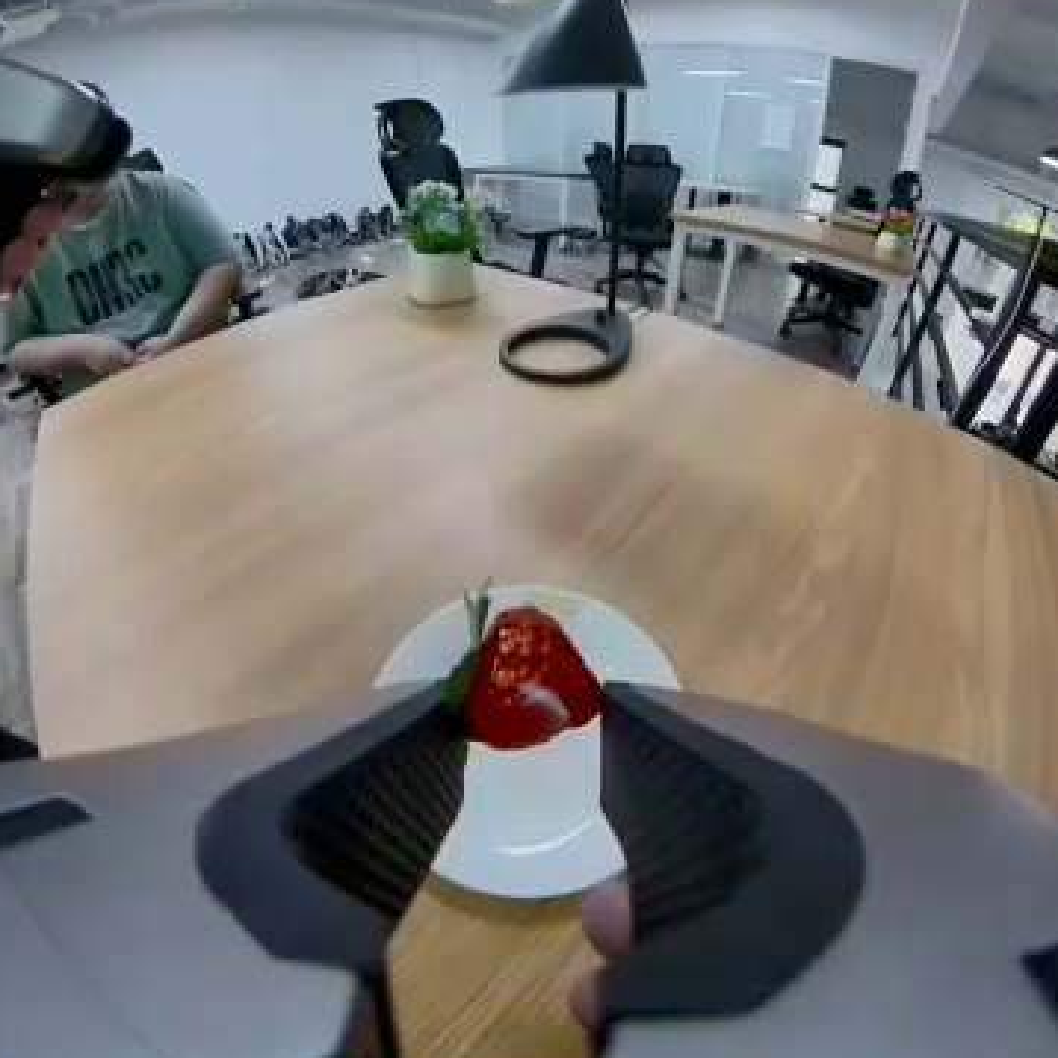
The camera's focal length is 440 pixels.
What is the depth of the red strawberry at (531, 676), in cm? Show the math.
True size ≈ 2.9 cm
Endpoints: (510, 750), (549, 617)
Size in the image = √((549 − 510)² + (750 − 617)²) = 139 px
Distance = focal length × true size ÷ size in the image = 440 × 2.9 ÷ 139 = 9.2 cm
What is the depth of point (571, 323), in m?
0.558
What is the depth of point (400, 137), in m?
1.203
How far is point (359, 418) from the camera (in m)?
0.411
